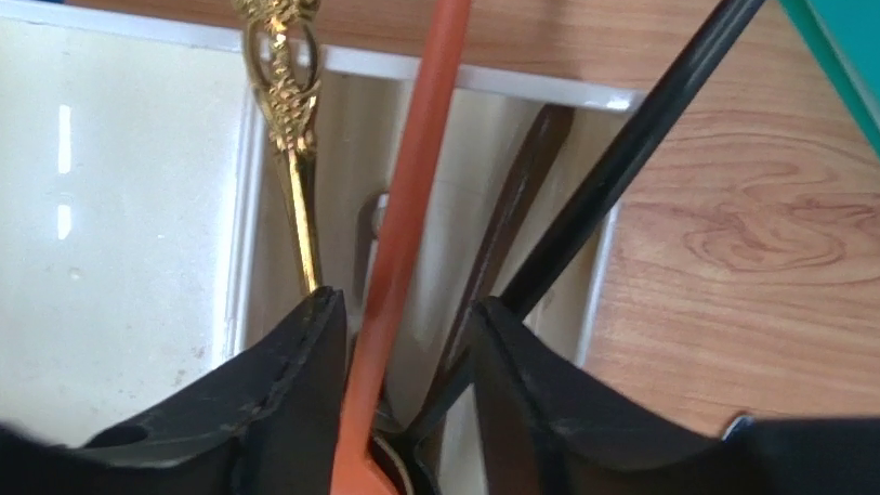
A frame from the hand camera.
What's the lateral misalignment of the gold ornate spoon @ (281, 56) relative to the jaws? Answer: Something like 2.3 centimeters to the left.
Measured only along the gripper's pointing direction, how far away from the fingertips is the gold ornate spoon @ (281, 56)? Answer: About 2.5 centimeters, forward only.
